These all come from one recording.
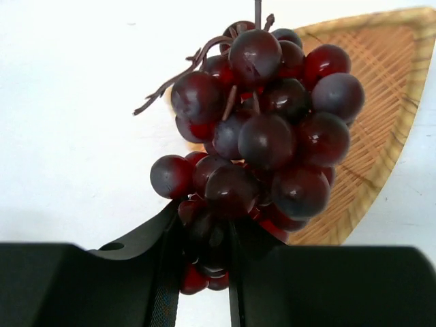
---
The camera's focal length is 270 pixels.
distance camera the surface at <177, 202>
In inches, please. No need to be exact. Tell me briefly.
Estimated at 5 inches.
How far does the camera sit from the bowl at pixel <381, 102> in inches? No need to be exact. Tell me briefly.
Approximately 8 inches.
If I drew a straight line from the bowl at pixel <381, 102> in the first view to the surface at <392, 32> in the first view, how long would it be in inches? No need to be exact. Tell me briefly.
I'd say 2 inches.
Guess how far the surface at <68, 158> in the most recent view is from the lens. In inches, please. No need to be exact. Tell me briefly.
Roughly 15 inches from the viewpoint.
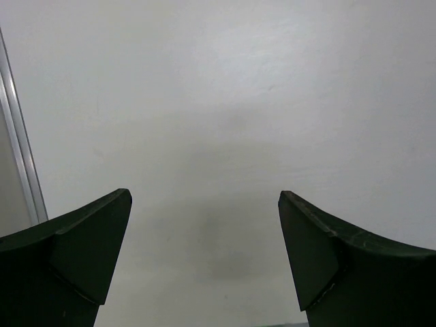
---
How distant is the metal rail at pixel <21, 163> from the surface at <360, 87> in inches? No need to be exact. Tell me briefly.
They're about 17 inches apart.
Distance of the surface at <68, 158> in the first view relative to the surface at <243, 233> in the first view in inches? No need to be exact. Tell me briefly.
My estimate is 15 inches.
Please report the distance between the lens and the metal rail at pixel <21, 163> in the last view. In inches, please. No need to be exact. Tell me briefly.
14 inches.
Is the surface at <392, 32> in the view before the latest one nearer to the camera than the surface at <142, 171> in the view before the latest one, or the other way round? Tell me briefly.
That would be the surface at <392, 32> in the view before the latest one.
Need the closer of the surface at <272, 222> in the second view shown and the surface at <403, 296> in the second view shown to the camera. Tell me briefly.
The surface at <403, 296> in the second view shown is the nearer one.
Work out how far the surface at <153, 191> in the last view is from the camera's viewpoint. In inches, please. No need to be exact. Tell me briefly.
It's about 13 inches away.
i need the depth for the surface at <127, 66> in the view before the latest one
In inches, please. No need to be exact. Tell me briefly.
Looks like 13 inches.
